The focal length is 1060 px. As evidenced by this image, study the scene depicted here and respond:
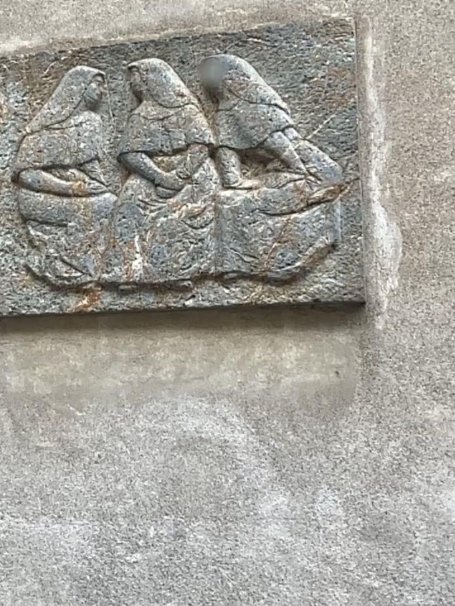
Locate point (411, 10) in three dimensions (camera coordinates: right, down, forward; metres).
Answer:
(0.37, -0.59, 2.14)

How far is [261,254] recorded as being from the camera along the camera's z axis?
6.88 ft

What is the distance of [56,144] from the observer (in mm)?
2213

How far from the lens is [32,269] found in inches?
86.1

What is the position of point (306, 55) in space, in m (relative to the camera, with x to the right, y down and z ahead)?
(0.16, -0.50, 2.15)

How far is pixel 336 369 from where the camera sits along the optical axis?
6.77 feet

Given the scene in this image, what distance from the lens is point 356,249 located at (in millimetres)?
2066

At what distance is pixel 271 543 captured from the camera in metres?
2.04

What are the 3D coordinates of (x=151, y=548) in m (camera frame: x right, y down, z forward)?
(-0.15, 0.47, 2.08)

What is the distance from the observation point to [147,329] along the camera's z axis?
7.04ft

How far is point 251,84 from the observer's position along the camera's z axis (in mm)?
2150

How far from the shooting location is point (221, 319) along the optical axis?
212cm
